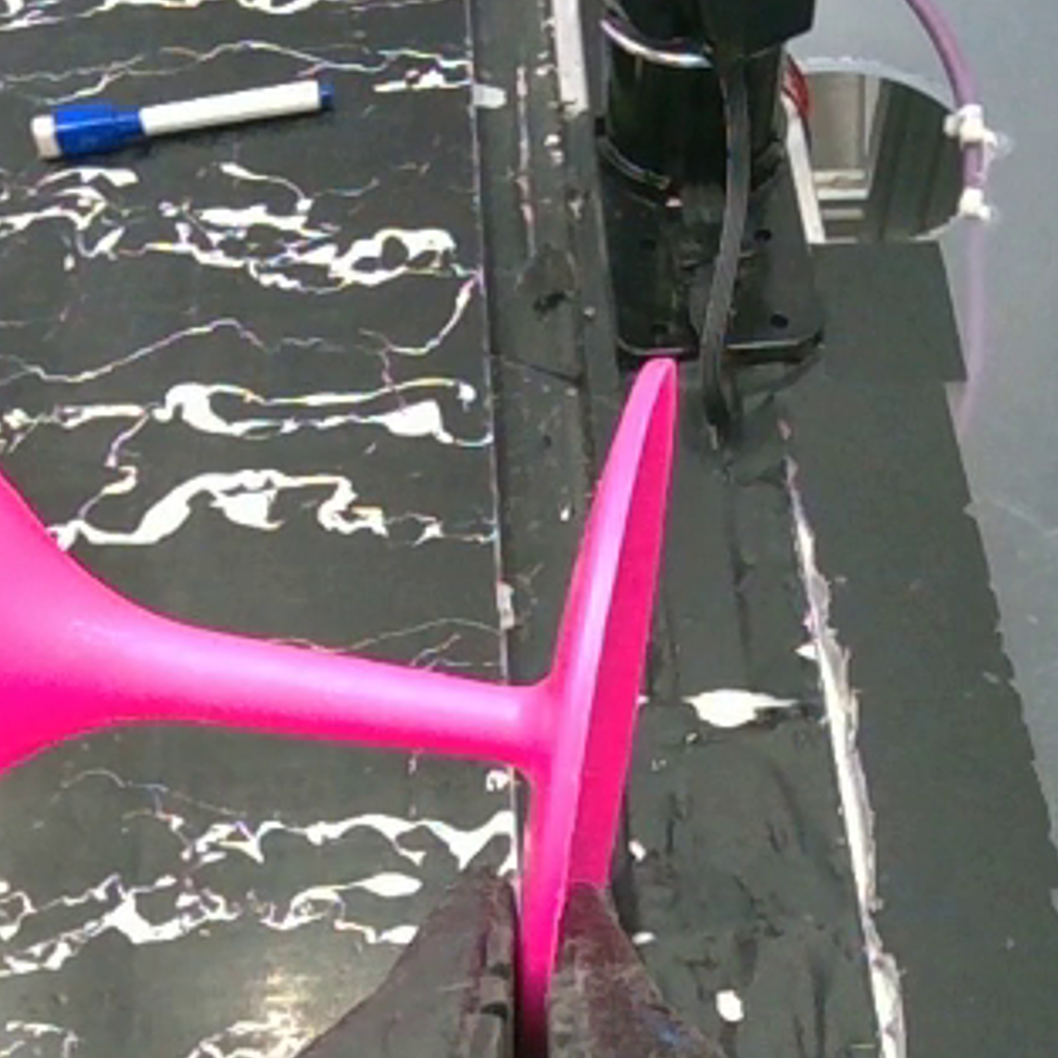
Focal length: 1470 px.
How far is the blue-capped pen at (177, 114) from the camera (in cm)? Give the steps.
True size ≈ 11.2 cm
Endpoints: (34, 135), (332, 92)
Size in the image = √((332 − 34)² + (135 − 92)²) = 301 px
Distance from the camera = focal length × true size ÷ size in the image = 1470 × 11.2 ÷ 301 = 54.7 cm
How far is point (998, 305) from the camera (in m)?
0.500
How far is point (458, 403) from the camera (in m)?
0.486
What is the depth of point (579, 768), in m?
0.134
